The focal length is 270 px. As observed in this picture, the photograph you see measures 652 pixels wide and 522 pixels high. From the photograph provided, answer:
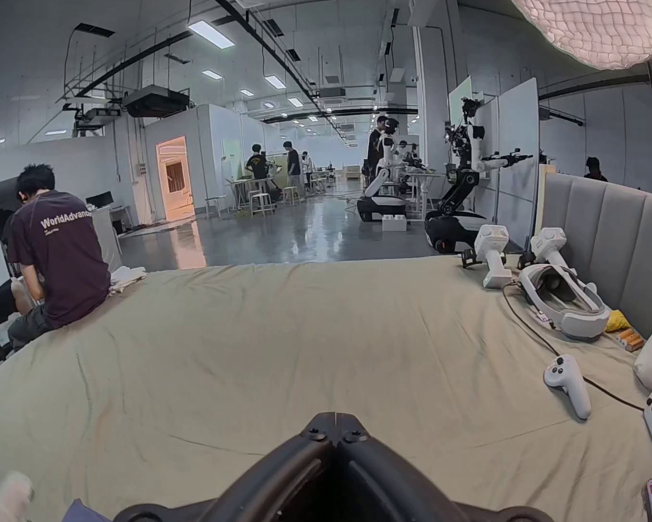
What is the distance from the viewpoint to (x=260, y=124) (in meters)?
6.83

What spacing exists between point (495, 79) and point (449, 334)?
7.49 meters

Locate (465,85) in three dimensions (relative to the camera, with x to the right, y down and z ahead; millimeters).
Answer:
(1809, -2443, 2929)

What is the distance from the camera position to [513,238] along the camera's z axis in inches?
99.29

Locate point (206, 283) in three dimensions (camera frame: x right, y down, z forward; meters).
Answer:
(-0.422, 0.072, 0.909)

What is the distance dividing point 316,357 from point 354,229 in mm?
3286

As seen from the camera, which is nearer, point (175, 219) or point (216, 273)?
point (216, 273)

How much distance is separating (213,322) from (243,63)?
24.245ft

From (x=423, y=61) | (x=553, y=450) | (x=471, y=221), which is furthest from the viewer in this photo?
(x=423, y=61)

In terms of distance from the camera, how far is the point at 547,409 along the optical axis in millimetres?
293

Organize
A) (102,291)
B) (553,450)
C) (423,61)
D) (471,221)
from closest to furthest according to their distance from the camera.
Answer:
(553,450) → (102,291) → (471,221) → (423,61)

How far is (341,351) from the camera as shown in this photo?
509 millimetres

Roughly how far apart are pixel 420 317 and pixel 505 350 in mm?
213

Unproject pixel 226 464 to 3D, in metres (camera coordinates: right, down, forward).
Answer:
(-0.138, 0.266, 0.282)

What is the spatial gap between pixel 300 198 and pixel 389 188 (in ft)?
10.03

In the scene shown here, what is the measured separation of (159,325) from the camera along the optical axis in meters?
0.65

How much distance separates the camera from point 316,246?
3.15 metres

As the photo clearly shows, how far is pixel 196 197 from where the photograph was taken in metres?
6.67

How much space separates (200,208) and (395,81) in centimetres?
597.6

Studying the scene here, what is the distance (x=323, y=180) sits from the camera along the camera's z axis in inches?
262.22

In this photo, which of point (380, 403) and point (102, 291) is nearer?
point (380, 403)

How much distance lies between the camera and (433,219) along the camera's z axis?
2539mm

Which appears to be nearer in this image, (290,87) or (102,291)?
(102,291)
